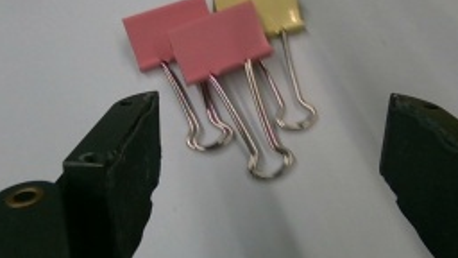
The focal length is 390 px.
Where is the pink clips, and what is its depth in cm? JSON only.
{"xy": [199, 36], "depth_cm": 17.7}
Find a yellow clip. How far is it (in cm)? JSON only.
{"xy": [269, 4], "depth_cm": 19.5}
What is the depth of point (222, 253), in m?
0.153
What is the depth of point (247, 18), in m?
0.179
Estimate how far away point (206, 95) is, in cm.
18.5
